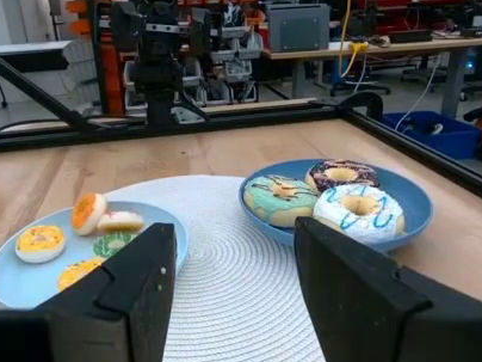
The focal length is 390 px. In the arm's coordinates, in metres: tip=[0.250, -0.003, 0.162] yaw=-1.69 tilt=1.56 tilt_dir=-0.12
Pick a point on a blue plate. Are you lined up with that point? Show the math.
Blue plate: pixel (20, 281)
Going straight down, the gripper lands: below the image
Offset right in the image ~ -0.187 m
Offset up in the image ~ 0.195 m
Image right, in the arm's axes = (cos(yaw), sin(yaw)) = (cos(-1.69), sin(-1.69)) = (-0.119, -0.993)
Image up, in the arm's axes = (-sin(yaw), cos(yaw)) = (0.993, -0.119)
Move = offset right * image right + offset up * image up = -0.187 * (-0.119, -0.993) + 0.195 * (0.993, -0.119) = (0.216, 0.162) m
Target = tip + move = (0.250, -0.003) + (0.216, 0.162) = (0.466, 0.159) m
Length of the move = sqrt(0.216**2 + 0.162**2) = 0.270 m
Lined up (within 0.02 m)? 0.270 >= 0.02, so no
